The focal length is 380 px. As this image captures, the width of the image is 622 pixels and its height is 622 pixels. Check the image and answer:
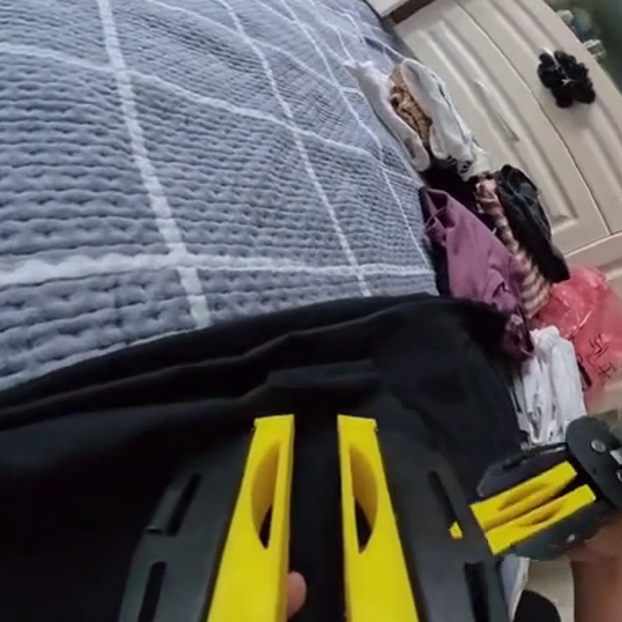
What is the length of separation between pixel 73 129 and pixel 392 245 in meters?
0.345

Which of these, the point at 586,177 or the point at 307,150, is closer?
the point at 307,150

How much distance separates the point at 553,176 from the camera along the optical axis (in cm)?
99.8

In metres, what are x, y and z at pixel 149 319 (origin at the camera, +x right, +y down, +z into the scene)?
(-0.074, 0.001, 0.169)

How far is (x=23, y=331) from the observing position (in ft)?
0.407

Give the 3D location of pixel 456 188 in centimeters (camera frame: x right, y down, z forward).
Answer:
(28.5, -25.8, 73.8)

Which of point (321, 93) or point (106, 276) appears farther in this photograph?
point (321, 93)

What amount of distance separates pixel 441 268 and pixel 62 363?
0.468m

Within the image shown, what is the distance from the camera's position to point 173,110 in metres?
0.257

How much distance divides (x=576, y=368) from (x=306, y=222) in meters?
0.675

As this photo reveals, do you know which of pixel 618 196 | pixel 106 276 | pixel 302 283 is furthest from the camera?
pixel 618 196

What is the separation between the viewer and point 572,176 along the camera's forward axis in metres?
0.965

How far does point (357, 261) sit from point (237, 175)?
137 millimetres

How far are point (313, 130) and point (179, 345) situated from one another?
0.335 metres

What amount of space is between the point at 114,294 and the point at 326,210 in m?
0.236

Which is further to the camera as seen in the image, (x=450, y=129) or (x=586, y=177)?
(x=586, y=177)

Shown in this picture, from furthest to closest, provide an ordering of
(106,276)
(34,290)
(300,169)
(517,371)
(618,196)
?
(618,196)
(517,371)
(300,169)
(106,276)
(34,290)

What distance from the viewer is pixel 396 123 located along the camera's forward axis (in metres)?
0.656

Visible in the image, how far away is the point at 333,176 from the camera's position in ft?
1.319

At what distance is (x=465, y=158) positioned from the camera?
0.651 m

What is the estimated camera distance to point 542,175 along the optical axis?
40.00 inches

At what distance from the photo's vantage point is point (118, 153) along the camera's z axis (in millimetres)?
202

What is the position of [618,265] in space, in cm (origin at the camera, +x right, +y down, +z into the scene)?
(86.8, -19.0, 90.2)
